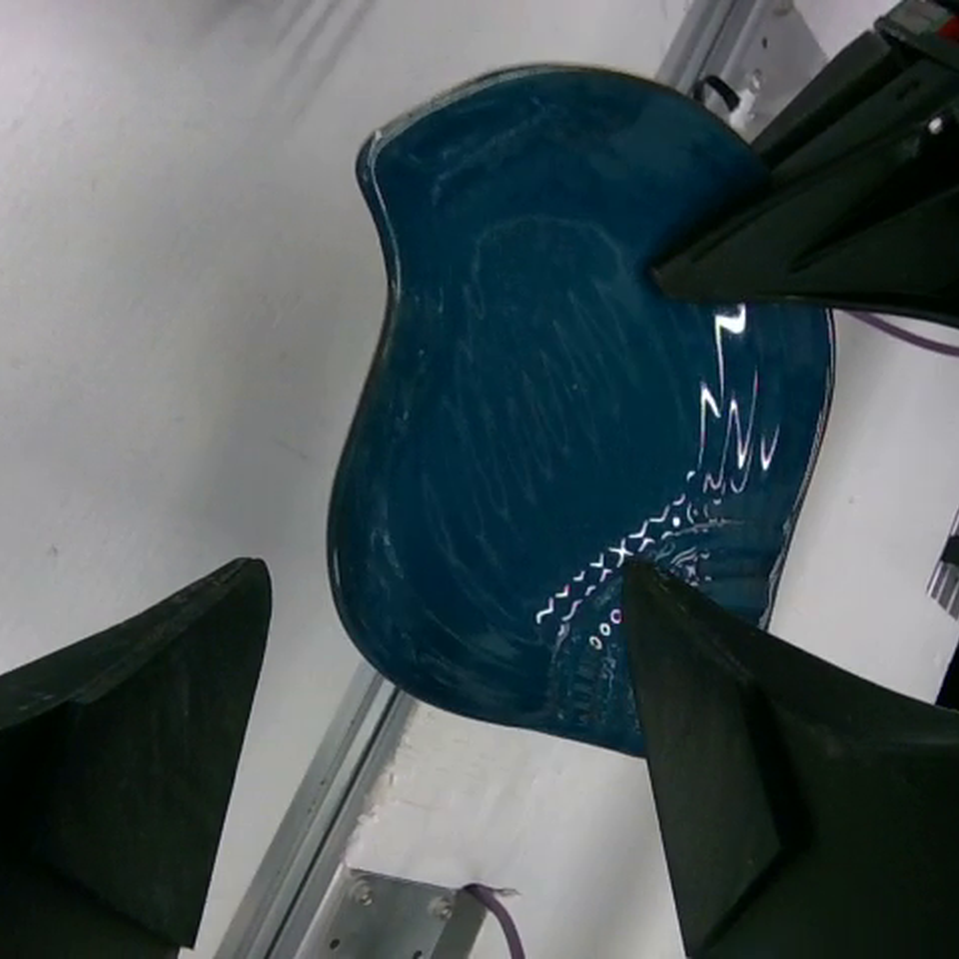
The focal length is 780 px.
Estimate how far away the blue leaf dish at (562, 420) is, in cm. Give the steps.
Actual size ≈ 16.8 cm
Edges: (556, 733), (611, 72)
Size in pixels = √((611 − 556)² + (733 − 72)²) = 663 px
Depth = focal length × actual size ÷ size in pixels = 780 × 16.8 ÷ 663 = 19.8 cm
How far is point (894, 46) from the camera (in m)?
0.182
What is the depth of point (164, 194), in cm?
32.7
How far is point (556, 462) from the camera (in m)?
0.213
